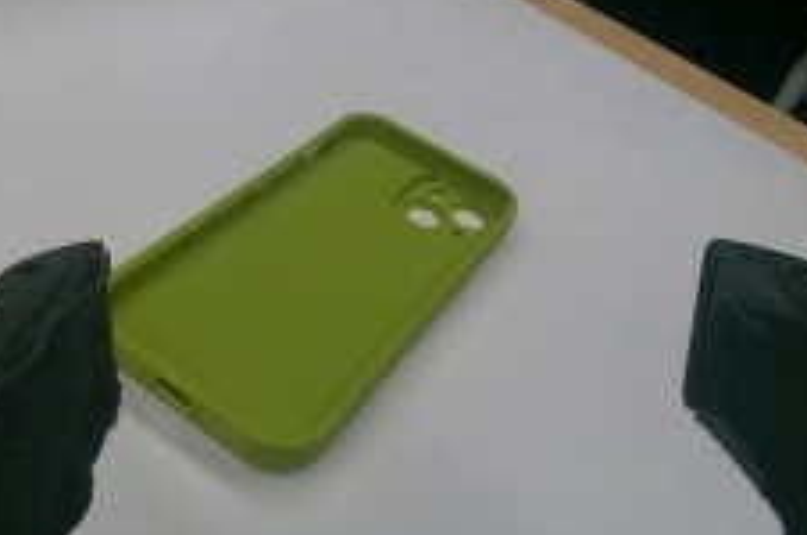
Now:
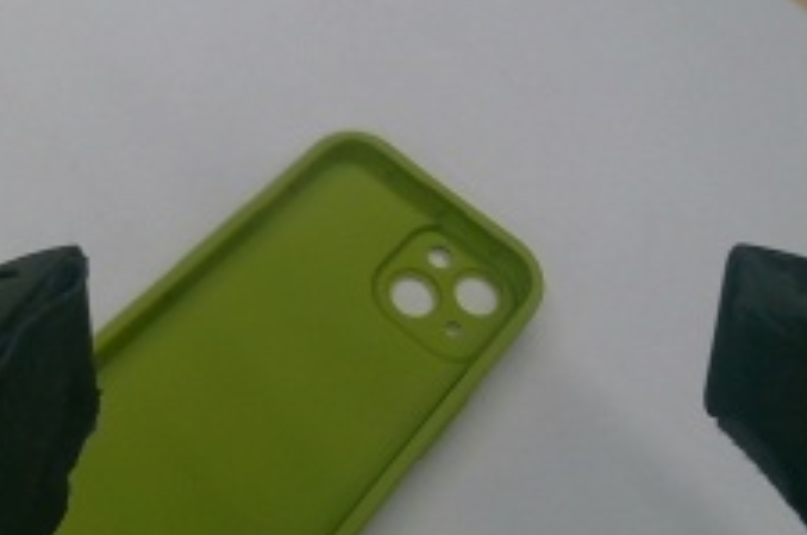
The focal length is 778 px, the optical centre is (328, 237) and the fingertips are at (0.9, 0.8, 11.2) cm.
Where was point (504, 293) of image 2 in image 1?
[488, 216]
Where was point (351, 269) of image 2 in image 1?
[372, 201]
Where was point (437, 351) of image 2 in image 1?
[443, 250]
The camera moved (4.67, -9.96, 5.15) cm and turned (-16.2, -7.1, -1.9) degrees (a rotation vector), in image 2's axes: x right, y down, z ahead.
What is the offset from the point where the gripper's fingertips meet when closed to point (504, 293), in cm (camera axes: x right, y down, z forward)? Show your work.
Match in image 1: (488, 216)
Lens distortion: small
Without the rotation = (488, 216) rotated by (16.2, 7.1, 1.9) degrees = (608, -9)
Shift in y = -9 - 293 = -302 px
Pixels from centre = -9 - 237 = -246 px
Depth = (focal length * move down - pixels from centre * move ahead) / shift = (778 * (-9.96) - (-246) * 5.15) / (-302) = (-7748.88 - (-1266.9)) / (-302) = -6481.98 / (-302) = 21.5 cm
Right of the camera = (x - centre x) * depth / focal length = (504 - 328) * 21.5 / 778 = 4.9 cm
Down from the camera = (y - centre y) * depth / focal length = (293 - 237) * 21.5 / 778 = 1.5 cm
Offset = (right, down, depth) - fingertips = (4.9, 1.5, 21.5) - (0.9, 0.8, 11.2) = (4.0, 0.7, 10.3) cm
If I closed now, would that point be between the fingertips? no
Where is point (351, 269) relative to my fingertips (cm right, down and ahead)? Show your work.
Match in image 1: (372, 201)
Lens distortion: small
Without the rotation = (372, 201) rotated by (16.2, 7.1, 1.9) degrees = (481, -28)
Shift in y = -28 - 269 = -297 px
Pixels from centre = -28 - 237 = -265 px
Depth = (focal length * move down - pixels from centre * move ahead) / shift = (778 * (-9.96) - (-265) * 5.15) / (-297) = (-7748.88 - (-1364.75)) / (-297) = -6384.13 / (-297) = 21.5 cm
Right of the camera = (x - centre x) * depth / focal length = (351 - 328) * 21.5 / 778 = 0.6 cm
Down from the camera = (y - centre y) * depth / focal length = (269 - 237) * 21.5 / 778 = 0.9 cm
Offset = (right, down, depth) - fingertips = (0.6, 0.9, 21.5) - (0.9, 0.8, 11.2) = (-0.3, 0.1, 10.3) cm
If I closed now, would that point be between the fingertips? no
